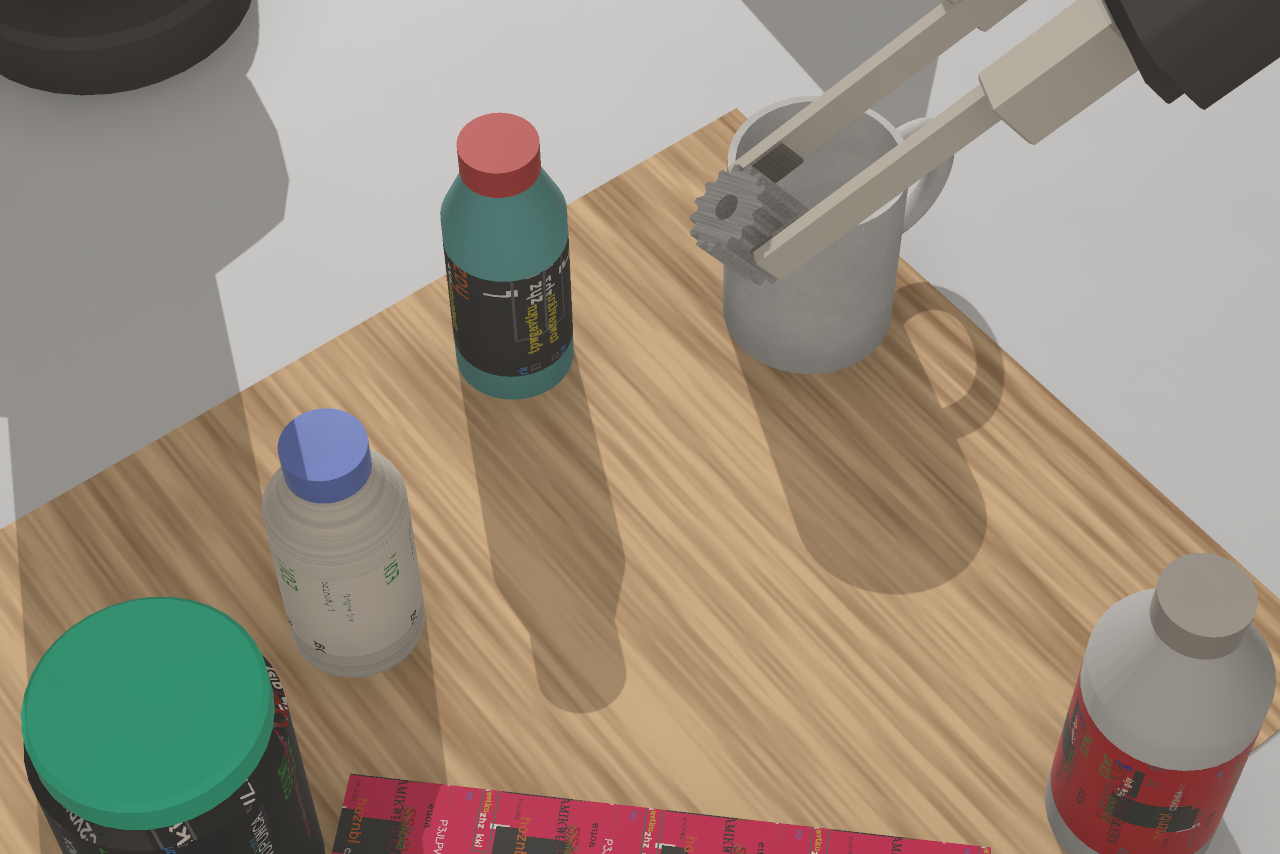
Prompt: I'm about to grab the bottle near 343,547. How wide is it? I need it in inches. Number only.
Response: 1.9

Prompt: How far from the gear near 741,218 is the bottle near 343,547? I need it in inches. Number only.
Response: 7.8

